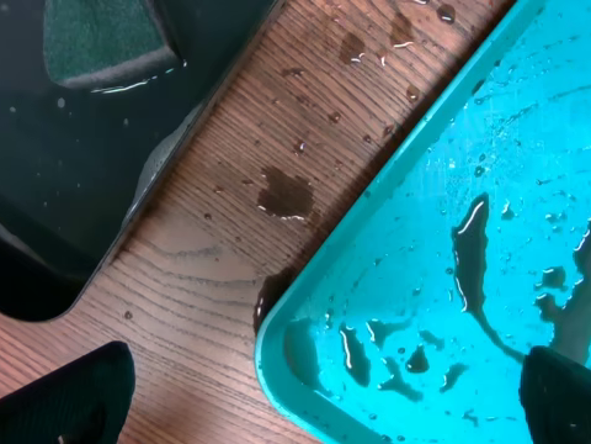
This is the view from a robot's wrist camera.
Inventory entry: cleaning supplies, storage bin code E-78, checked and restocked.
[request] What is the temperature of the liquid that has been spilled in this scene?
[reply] The temperature of the liquid cannot be determined from the photo.
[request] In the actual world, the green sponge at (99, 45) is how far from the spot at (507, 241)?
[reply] 0.21 m
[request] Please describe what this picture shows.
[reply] The picture shows a wet turquoise tray and a dark tray holding a green sponge on a wood-grain surface dotted with water, with two black gripper fingers visible at the lower edges.
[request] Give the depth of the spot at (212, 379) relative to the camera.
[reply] 0.24 m
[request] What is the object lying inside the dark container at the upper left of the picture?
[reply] It is a green sponge.
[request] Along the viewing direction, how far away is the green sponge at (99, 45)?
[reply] 0.17 m
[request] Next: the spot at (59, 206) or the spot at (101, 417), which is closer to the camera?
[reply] The spot at (101, 417)
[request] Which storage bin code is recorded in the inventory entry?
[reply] Storage bin code E-78.
